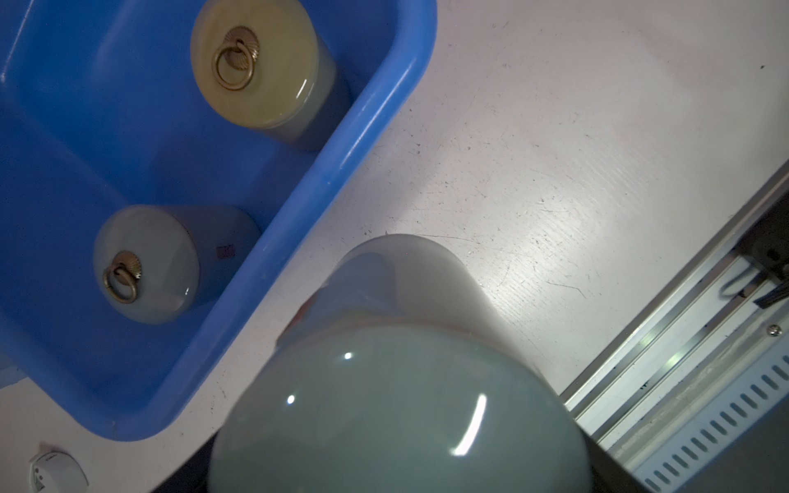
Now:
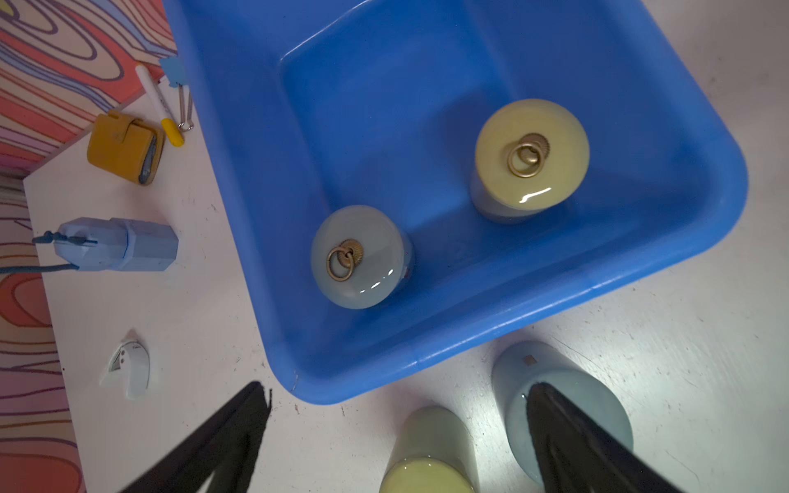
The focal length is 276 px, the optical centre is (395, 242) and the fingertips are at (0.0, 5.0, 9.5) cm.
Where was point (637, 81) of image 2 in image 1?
out of view
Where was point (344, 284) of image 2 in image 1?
[137, 303]
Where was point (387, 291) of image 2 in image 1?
[185, 288]
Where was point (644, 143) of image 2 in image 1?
out of view
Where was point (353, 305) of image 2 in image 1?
[158, 318]
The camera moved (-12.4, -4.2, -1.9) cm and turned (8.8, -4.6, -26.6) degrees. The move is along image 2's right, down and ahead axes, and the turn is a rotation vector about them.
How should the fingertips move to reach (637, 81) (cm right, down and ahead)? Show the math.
Same point in image 1: out of view, so can't triangulate
Depth by eye ≈ 17.3 cm
Right of the camera ≈ 15.2 cm
Down from the camera ≈ -9.5 cm
From the fingertips = (right, down, depth) - fingertips = (15.2, -9.5, 17.3) - (0.0, 5.0, 9.5) = (15.2, -14.5, 7.8) cm
Is that point where the fingertips would close? no
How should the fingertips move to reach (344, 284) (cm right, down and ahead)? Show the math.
Same point in image 1: (137, 303)
Lens distortion: small
Without the rotation = (137, 303) rotated by (-8.8, 4.6, 26.6) degrees = (163, 229)
Disparity in x = 163 - 344 = -181 px
Pixels from centre = 163 - 395 = -232 px
Depth = (focal length × move right - pixels from centre × move ahead) / disparity = (276 × (-12.4) - (-232) × (-1.9)) / (-181) = (-3422.4 - 440.8) / (-181) = -3863.2 / (-181) = 21.3 cm
Right of the camera = (x - centre x) × depth / focal length = (344 - 395) × 21.3 / 276 = -3.9 cm
Down from the camera = (y - centre y) × depth / focal length = (284 - 242) × 21.3 / 276 = 3.2 cm
From the fingertips = (right, down, depth) - fingertips = (-3.9, 3.2, 21.3) - (0.0, 5.0, 9.5) = (-3.9, -1.8, 11.8) cm
Is that point where the fingertips would close? no
